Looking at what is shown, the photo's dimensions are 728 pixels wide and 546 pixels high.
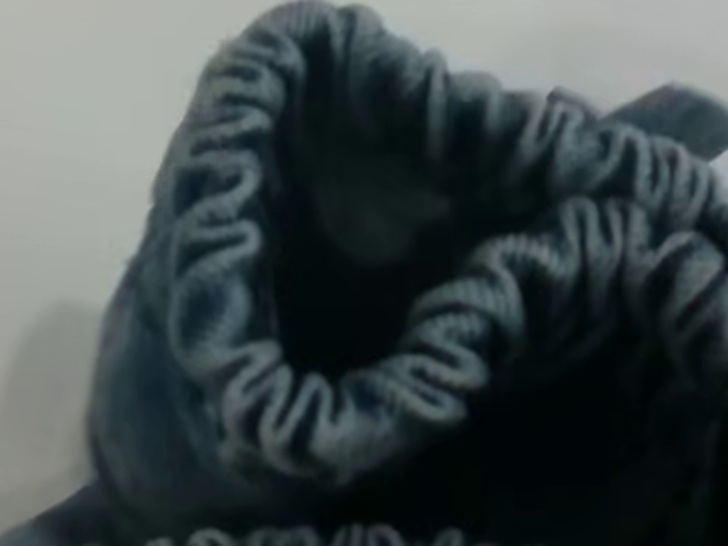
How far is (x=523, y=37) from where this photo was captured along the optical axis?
0.486 meters

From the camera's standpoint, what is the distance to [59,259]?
43.4 cm

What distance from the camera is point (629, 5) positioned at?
0.498 metres

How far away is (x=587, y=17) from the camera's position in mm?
493

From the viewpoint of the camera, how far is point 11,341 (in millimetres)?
423

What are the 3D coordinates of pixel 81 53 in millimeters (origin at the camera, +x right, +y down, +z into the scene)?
(-107, -83, 461)

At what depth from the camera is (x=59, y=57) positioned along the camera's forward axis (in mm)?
460

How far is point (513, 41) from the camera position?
0.485 m

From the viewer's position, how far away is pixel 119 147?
450mm

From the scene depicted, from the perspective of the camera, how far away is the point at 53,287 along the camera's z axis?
1.413 ft
